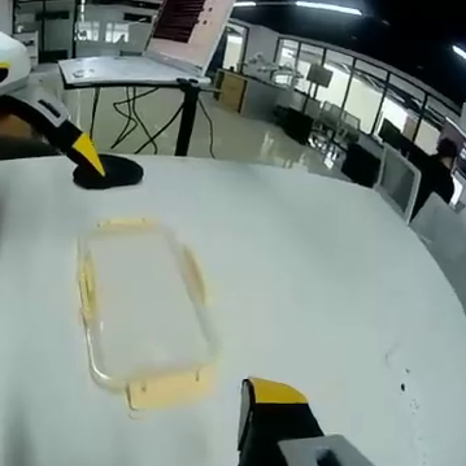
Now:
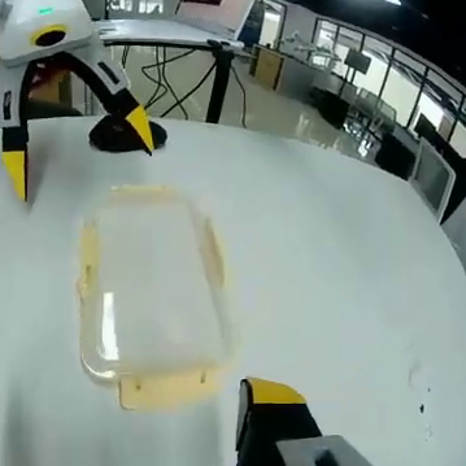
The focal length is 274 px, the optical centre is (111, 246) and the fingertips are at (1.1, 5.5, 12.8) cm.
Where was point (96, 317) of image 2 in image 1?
[99, 334]
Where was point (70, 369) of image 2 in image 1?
[78, 380]
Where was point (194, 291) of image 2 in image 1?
[180, 308]
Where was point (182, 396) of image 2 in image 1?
[181, 393]
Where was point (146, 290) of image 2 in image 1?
[138, 309]
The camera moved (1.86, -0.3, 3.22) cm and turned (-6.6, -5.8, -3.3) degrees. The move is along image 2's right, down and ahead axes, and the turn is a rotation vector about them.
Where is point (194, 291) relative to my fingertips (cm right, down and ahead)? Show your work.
Same point in image 1: (180, 308)
Lens distortion: too large to triangulate
Depth by eye: about 20.7 cm
Right of the camera: about 6.5 cm
Down from the camera: about 3.5 cm
From the fingertips = (right, down, depth) - fingertips = (6.5, 3.5, 20.7) - (1.1, 5.5, 12.8) = (5.4, -2.0, 7.9) cm
Would the fingertips close on that exact spot? no
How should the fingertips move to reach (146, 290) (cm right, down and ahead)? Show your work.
Same point in image 1: (138, 309)
Lens distortion: small
Corrected for the turn = (138, 309) rotated by (6.6, 5.8, 3.3) degrees = (163, 279)
Shift in x = 163 - 146 = 17 px
Pixels from centre = 163 - 111 = 52 px
Depth = (focal length * move right - pixels from centre * move ahead) / shift = (274 * 1.86 - 52 * 3.22) / 17 = (509.64 - 167.44) / 17 = 342.2 / 17 = 20.1 cm
Right of the camera = (x - centre x) * depth / focal length = (146 - 111) * 20.1 / 274 = 2.6 cm
Down from the camera = (y - centre y) * depth / focal length = (290 - 246) * 20.1 / 274 = 3.2 cm
From the fingertips = (right, down, depth) - fingertips = (2.6, 3.2, 20.1) - (1.1, 5.5, 12.8) = (1.5, -2.3, 7.3) cm
Would the fingertips close on that exact spot? no
